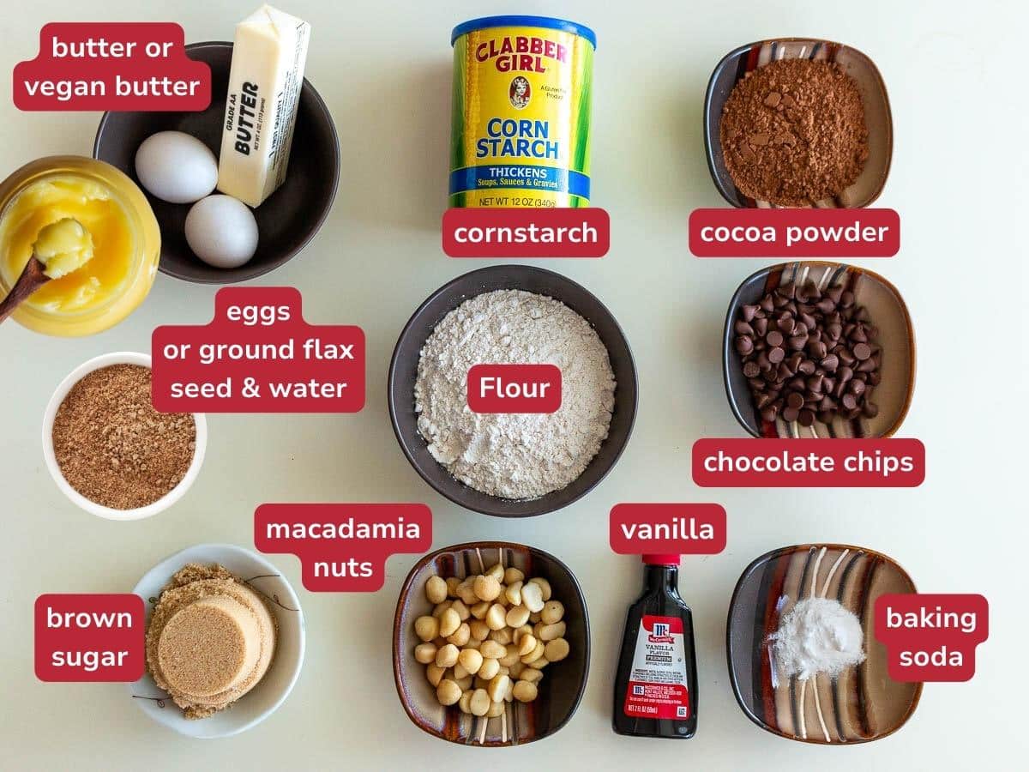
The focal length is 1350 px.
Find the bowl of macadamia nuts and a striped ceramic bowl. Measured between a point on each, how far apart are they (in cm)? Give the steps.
Bowl of macadamia nuts: at (490, 644), depth ≈ 81.8 cm
Striped ceramic bowl: at (820, 693), depth ≈ 83.6 cm
Gap in the image plane ≈ 20.8 cm
Depth gap = 83.6 - 81.8 = 1.8 cm
Distance = √(gap in the image plane² + depth gap²) = √(20.8² + 1.8²) = 20.9 cm
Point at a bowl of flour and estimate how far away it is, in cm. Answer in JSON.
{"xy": [511, 438], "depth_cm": 80.6}
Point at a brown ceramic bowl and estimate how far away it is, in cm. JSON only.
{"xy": [272, 214], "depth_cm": 84.4}
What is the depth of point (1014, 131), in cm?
87.2
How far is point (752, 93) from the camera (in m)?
0.840
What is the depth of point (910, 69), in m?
0.867
